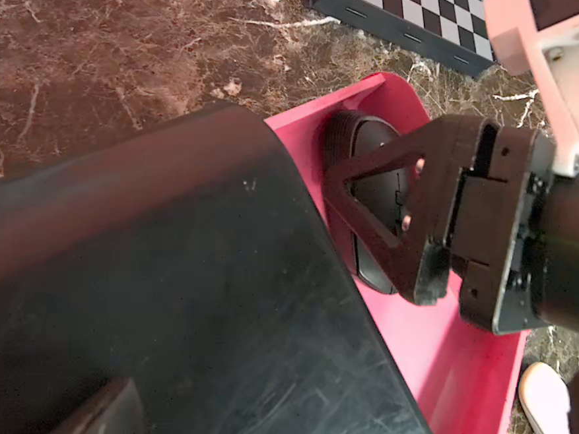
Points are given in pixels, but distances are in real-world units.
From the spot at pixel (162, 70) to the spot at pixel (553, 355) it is 46 centimeters.
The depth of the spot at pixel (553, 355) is 45 centimeters.
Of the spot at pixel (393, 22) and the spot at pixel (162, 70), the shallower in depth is the spot at pixel (162, 70).
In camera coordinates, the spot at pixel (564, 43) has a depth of 15 centimeters.
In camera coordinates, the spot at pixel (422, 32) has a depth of 43 centimeters.
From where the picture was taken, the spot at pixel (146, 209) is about 12 centimeters away.
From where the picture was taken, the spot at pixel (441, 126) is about 16 centimeters away.
